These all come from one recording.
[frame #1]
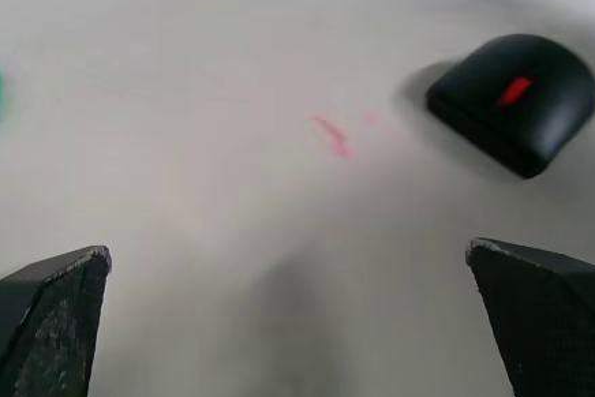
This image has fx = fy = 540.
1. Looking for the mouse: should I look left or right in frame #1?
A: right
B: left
A
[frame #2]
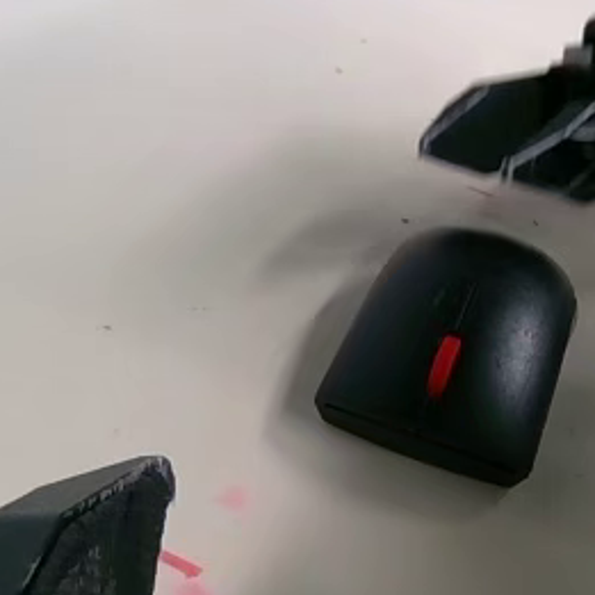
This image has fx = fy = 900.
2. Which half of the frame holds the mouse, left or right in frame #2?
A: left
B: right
B
